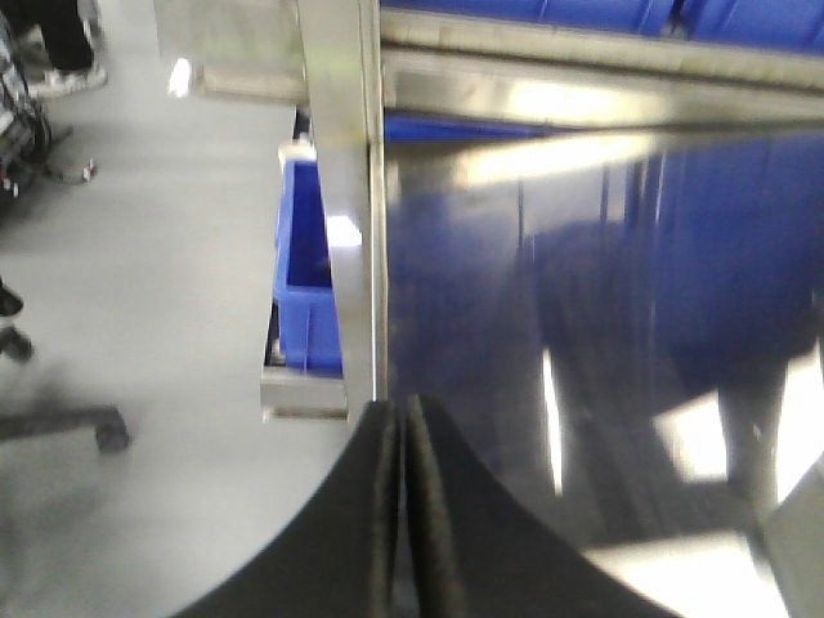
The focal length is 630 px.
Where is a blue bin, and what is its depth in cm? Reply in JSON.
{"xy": [310, 335], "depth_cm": 91.7}
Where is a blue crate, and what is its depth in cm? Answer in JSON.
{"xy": [782, 25], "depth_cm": 62.1}
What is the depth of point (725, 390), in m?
0.363
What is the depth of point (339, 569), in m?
0.067
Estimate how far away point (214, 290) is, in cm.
151.9
